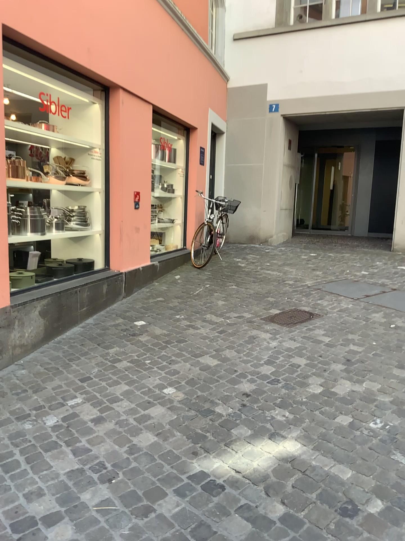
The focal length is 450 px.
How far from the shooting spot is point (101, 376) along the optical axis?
10.0ft

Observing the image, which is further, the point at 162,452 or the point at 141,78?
the point at 141,78

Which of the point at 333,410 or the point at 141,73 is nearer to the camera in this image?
the point at 333,410

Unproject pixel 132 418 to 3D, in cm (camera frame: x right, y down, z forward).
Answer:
(-39, 84, 252)

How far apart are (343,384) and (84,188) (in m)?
3.28

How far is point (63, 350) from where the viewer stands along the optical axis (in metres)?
3.50

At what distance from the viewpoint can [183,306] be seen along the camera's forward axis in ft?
15.2

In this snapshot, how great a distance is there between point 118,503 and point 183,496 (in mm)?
273

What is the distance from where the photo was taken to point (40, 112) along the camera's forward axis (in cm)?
364

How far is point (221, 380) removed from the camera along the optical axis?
2977mm

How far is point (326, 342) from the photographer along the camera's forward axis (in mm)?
3566

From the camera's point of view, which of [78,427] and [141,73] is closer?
[78,427]

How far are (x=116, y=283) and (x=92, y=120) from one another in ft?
5.64

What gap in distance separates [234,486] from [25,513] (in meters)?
0.87

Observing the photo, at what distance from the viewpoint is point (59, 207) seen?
4547mm

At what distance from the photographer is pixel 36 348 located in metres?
3.52

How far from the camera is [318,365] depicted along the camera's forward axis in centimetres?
314

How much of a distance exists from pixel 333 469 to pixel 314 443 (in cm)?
20

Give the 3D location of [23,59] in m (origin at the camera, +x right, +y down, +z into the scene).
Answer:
(-1.42, -1.65, 3.54)

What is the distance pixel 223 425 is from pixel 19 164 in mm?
2636

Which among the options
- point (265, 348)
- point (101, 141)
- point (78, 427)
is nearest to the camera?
point (78, 427)

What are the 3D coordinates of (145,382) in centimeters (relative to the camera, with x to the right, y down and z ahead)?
(-38, 75, 296)

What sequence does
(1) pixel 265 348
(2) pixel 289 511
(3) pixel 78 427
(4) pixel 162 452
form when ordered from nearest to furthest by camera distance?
(2) pixel 289 511 < (4) pixel 162 452 < (3) pixel 78 427 < (1) pixel 265 348
